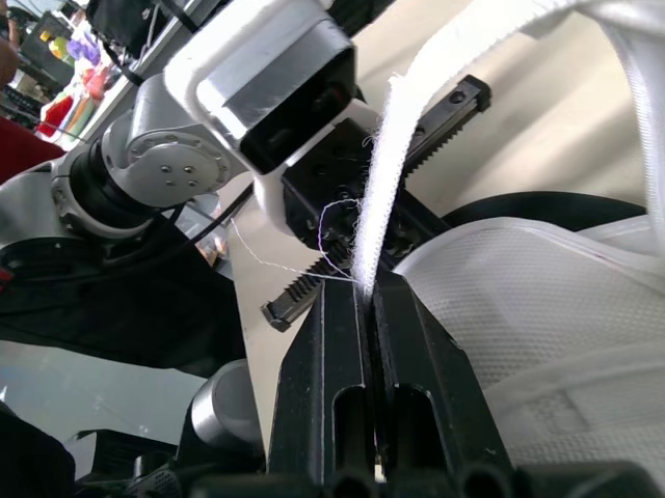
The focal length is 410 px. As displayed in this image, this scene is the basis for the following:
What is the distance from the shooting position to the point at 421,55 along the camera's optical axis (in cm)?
7.9

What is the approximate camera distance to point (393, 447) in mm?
62

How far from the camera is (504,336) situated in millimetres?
101

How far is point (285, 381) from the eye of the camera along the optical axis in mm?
66

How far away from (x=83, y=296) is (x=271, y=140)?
0.644 m

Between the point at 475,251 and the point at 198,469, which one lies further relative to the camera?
the point at 198,469

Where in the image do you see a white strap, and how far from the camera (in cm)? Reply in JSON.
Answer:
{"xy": [393, 144], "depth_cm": 8.6}

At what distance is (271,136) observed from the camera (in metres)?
0.113

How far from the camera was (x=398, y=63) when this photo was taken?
278 mm

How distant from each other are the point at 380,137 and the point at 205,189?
16.6 centimetres

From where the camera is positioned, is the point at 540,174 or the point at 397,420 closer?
the point at 397,420

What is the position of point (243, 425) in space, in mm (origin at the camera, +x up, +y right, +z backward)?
(-161, -85, -378)

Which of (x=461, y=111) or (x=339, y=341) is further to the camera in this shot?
(x=461, y=111)

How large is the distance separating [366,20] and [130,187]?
0.526 feet

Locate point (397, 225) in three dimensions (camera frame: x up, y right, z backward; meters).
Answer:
(0.011, 0.024, -0.153)

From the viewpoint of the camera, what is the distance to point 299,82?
0.099m

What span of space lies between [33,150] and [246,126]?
0.778 metres

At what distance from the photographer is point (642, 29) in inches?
2.84
